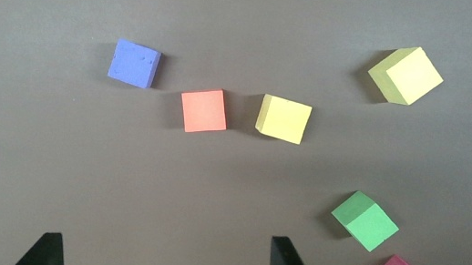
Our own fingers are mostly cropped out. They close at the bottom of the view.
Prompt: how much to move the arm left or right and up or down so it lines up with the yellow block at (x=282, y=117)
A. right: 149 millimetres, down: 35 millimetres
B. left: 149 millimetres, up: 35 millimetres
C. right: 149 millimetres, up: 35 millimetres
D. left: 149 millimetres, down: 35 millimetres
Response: C. right: 149 millimetres, up: 35 millimetres

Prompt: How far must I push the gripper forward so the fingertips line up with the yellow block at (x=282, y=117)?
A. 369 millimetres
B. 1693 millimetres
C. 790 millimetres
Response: A. 369 millimetres

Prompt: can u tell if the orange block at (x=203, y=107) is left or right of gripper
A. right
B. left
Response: A. right

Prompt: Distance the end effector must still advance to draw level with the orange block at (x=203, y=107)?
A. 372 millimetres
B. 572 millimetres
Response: A. 372 millimetres

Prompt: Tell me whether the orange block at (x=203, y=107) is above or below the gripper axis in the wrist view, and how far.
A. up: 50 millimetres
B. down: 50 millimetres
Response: A. up: 50 millimetres

